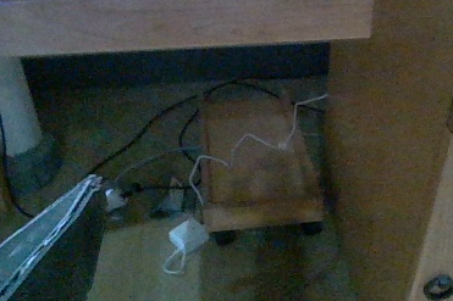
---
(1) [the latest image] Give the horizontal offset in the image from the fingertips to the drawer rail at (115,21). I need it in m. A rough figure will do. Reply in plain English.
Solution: Compared with the fingertips, the drawer rail at (115,21) sits off to the side by 0.12 m to the left.
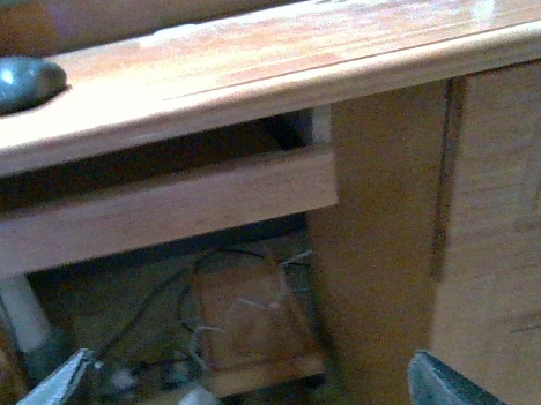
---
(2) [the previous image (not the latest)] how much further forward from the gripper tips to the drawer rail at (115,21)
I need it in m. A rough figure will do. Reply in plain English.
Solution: For the fingertips to be even with the drawer rail at (115,21), the arm must advance 0.26 m.
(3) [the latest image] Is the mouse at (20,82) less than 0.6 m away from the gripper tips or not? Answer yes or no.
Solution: Yes.
